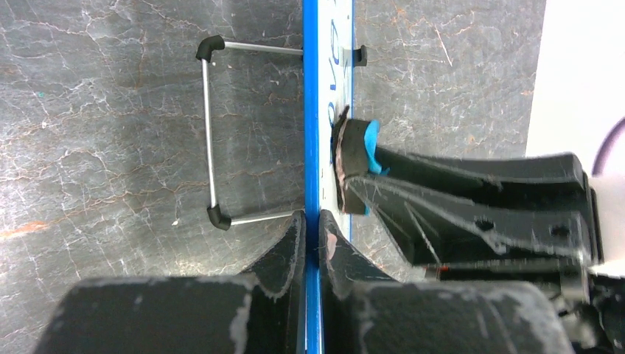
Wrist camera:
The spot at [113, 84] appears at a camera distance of 21.7 centimetres.
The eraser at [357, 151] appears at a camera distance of 18.0 centimetres.
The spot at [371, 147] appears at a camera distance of 18.5 centimetres.
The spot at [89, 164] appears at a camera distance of 21.4 centimetres.
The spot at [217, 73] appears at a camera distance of 26.0 centimetres.
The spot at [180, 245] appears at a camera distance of 25.8 centimetres.
